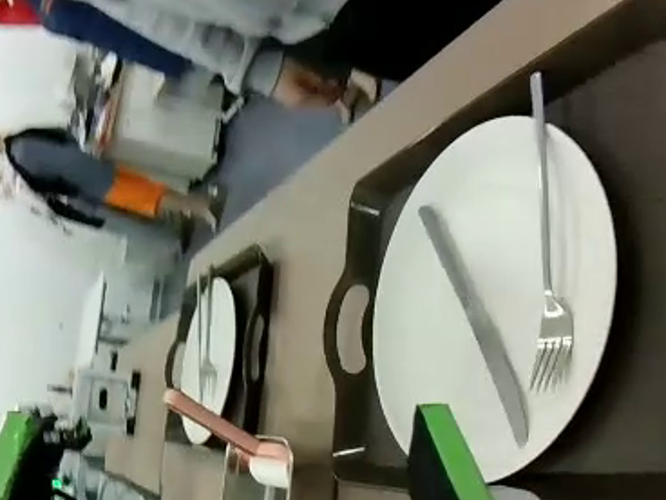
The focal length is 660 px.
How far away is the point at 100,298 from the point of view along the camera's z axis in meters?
3.980

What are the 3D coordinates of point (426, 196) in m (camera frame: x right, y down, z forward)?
(0.078, -0.044, 0.546)

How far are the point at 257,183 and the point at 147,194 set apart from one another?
3.096 ft

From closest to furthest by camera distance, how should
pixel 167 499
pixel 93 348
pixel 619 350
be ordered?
pixel 619 350 → pixel 167 499 → pixel 93 348

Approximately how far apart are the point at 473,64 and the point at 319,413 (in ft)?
1.254

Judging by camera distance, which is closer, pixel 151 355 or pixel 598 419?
pixel 598 419

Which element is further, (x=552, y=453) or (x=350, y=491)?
(x=350, y=491)

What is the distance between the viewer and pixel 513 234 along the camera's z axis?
449mm

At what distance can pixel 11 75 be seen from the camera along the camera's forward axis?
5279 mm

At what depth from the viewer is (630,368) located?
346mm

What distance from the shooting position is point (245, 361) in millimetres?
816

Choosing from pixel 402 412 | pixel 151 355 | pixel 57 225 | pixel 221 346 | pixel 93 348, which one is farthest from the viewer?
pixel 57 225

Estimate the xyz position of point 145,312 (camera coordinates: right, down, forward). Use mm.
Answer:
(-1578, 533, 5393)

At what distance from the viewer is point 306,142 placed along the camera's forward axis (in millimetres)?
3310

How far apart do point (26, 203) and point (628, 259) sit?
195.49 inches

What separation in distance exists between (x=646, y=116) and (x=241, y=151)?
4007 millimetres

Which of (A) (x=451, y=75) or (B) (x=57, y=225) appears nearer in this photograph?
(A) (x=451, y=75)

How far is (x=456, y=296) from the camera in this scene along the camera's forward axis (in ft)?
1.586

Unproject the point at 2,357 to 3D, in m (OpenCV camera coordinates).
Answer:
(-2.601, 0.868, 4.708)

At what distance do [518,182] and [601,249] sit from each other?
4.04 inches

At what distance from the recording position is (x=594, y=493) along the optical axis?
333 mm

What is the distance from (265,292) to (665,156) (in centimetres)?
60.2

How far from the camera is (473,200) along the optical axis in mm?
496
